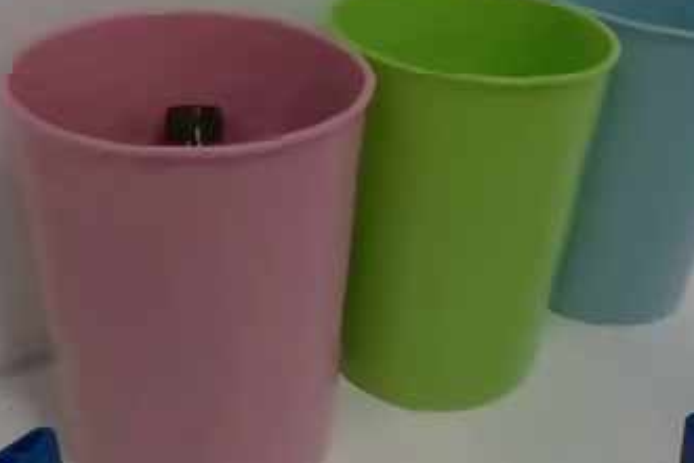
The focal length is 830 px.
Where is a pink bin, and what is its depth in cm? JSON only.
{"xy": [194, 295], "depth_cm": 34.9}
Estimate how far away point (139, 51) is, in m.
0.433
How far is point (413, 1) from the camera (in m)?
0.519
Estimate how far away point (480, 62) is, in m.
0.540
